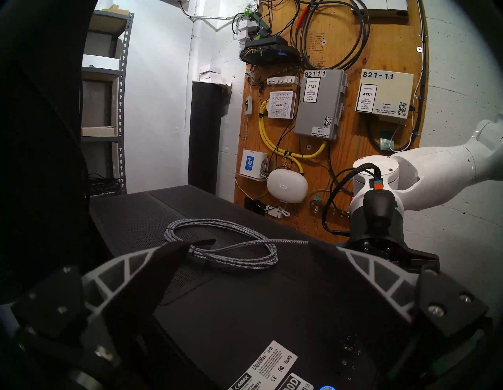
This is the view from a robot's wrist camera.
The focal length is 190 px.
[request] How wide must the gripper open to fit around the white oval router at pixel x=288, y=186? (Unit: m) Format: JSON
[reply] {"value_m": 0.271}
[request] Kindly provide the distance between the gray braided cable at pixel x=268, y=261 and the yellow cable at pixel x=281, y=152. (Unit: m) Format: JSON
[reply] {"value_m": 1.121}
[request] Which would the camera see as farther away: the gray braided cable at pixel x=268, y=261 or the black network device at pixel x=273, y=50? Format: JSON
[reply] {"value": "black network device"}
